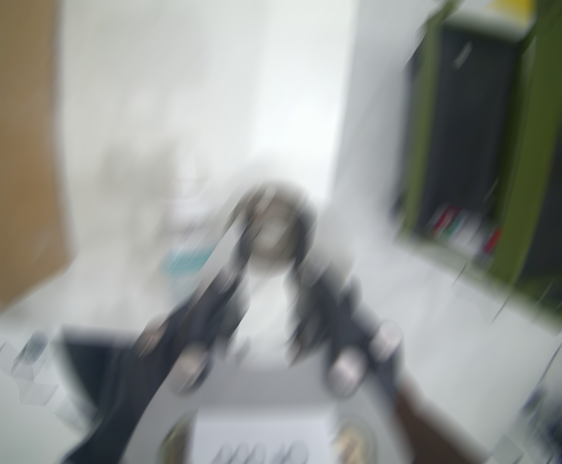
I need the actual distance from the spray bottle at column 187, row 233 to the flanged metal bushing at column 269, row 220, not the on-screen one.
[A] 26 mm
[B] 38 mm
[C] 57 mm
C
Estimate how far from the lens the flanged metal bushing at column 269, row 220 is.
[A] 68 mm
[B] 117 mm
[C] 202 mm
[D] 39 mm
B
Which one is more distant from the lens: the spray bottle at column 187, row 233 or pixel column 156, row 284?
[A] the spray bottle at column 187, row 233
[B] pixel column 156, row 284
B
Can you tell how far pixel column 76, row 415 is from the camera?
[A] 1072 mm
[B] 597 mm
B
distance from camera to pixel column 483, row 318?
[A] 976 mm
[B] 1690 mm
A
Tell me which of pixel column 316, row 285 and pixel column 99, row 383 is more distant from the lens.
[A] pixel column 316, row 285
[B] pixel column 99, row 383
B
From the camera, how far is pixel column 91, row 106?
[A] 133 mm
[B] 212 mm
A
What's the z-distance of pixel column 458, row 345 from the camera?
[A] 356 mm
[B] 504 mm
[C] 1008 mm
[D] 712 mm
C
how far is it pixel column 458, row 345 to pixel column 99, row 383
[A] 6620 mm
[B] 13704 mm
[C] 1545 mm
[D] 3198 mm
C
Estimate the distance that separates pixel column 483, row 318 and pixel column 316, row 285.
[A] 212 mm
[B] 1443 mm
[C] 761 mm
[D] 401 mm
B
